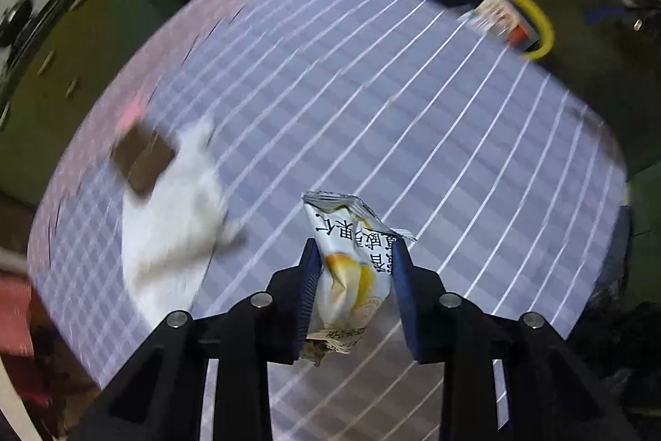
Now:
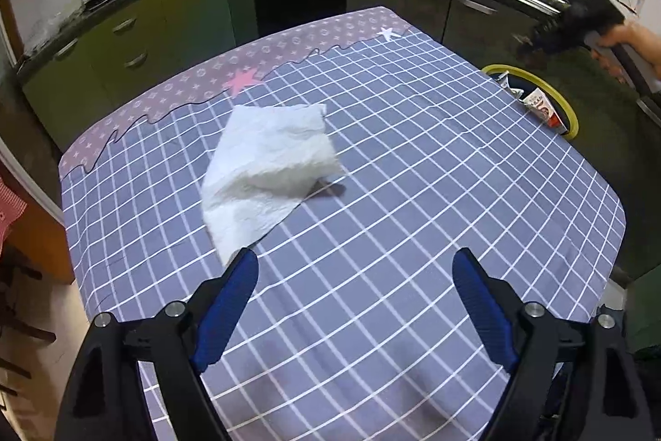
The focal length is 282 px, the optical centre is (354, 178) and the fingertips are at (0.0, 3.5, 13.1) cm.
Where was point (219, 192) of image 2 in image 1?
[134, 281]
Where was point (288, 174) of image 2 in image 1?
[177, 252]
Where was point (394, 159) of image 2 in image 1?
[302, 170]
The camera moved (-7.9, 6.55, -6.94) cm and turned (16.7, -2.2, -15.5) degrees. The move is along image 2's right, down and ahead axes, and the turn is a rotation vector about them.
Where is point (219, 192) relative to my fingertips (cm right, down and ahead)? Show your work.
Same point in image 1: (134, 281)
Lens distortion: too large to triangulate
Depth by eye ≈ 21.9 cm
Right of the camera ≈ -11.5 cm
Down from the camera ≈ 1.2 cm
From the fingertips = (right, down, depth) - fingertips = (-11.5, 1.2, 21.9) - (0.0, 3.5, 13.1) = (-11.5, -2.3, 8.8) cm
Would the fingertips close on that exact spot? no
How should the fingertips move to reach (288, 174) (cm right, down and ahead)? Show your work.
Same point in image 1: (177, 252)
Lens distortion: too large to triangulate
Depth by eye ≈ 22.8 cm
Right of the camera = (x - centre x) * depth / focal length = (288 - 354) * 22.8 / 282 = -5.3 cm
Down from the camera = (y - centre y) * depth / focal length = (174 - 178) * 22.8 / 282 = -0.3 cm
From the fingertips = (right, down, depth) - fingertips = (-5.3, -0.3, 22.8) - (0.0, 3.5, 13.1) = (-5.3, -3.8, 9.7) cm
Would the fingertips close on that exact spot? no
